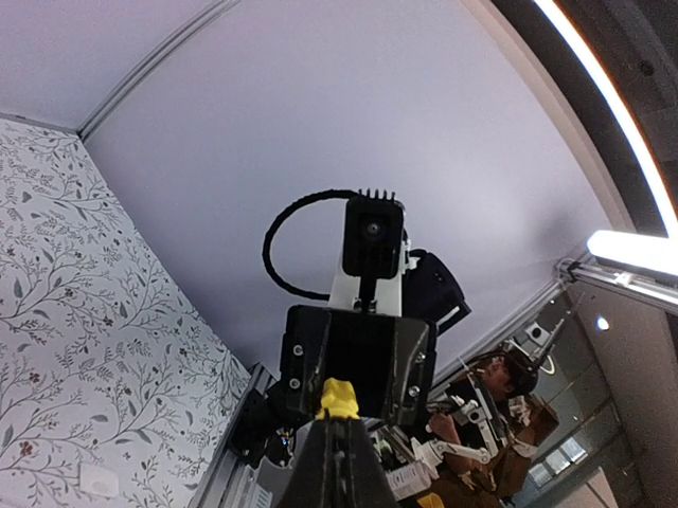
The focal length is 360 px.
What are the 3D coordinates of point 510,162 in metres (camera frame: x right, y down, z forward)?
(0.404, -0.203, 0.758)

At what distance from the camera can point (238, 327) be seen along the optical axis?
793 millimetres

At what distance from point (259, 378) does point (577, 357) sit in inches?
173.20

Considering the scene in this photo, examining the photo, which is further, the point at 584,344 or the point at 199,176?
the point at 584,344

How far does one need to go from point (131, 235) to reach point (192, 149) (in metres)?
0.235

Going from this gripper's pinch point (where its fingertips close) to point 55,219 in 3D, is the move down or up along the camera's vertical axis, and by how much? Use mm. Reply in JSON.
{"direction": "up", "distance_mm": 102}

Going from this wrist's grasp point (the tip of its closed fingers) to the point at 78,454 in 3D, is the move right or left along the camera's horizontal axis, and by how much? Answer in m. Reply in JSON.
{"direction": "left", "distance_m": 0.276}

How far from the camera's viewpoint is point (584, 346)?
3642 millimetres

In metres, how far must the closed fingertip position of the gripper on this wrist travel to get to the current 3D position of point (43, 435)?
0.367

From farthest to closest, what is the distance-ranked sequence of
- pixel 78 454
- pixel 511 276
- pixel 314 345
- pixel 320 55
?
pixel 511 276 > pixel 320 55 > pixel 78 454 > pixel 314 345

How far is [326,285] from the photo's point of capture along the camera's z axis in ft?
2.587

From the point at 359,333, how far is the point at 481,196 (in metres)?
0.653

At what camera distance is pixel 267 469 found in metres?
0.544

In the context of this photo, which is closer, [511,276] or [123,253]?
[123,253]

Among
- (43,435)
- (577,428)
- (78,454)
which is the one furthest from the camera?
(577,428)

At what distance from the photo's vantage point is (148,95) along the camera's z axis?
740mm

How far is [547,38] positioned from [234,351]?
255.5cm

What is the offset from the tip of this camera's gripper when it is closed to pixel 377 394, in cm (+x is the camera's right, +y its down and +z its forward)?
(2.6, 4.0, 12.4)

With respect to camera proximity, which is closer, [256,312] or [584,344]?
[256,312]

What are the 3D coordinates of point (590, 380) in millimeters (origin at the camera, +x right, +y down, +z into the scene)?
(3290, 1691, 3677)

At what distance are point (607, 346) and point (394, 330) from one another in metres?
4.640

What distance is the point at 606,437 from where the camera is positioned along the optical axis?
3599mm

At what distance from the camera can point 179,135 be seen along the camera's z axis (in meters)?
0.751

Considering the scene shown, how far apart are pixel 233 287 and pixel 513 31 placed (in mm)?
2499

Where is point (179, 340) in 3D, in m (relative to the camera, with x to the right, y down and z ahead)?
(-0.286, 0.165, 0.604)

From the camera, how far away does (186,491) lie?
0.370 meters

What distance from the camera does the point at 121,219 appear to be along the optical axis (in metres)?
0.675
